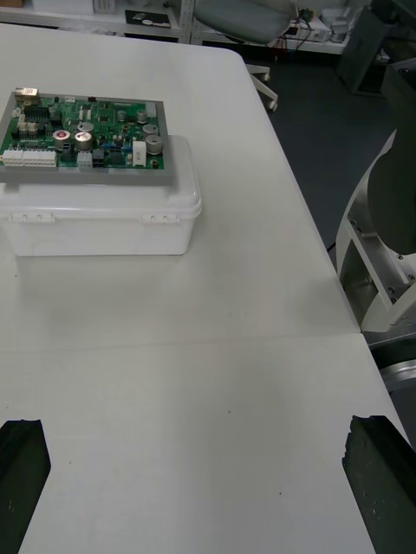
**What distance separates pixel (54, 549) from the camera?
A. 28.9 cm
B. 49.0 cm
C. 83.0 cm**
A

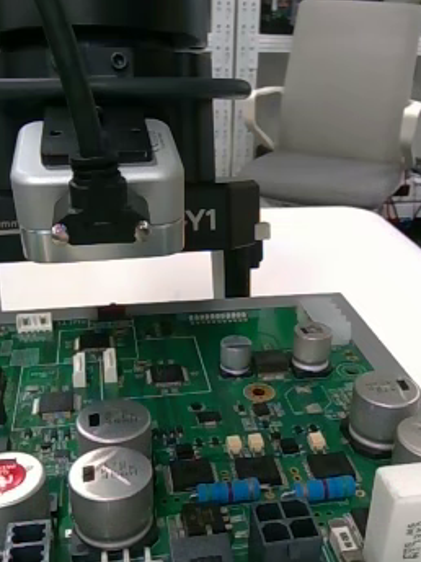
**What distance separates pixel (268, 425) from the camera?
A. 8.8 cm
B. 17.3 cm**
B

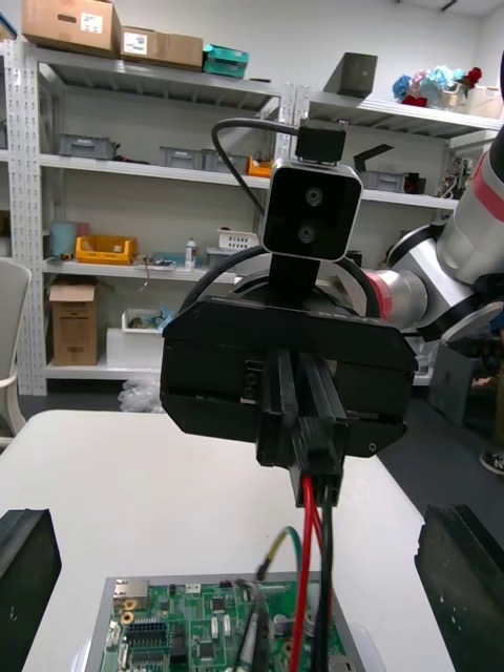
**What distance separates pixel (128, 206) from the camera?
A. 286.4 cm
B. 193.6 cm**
A

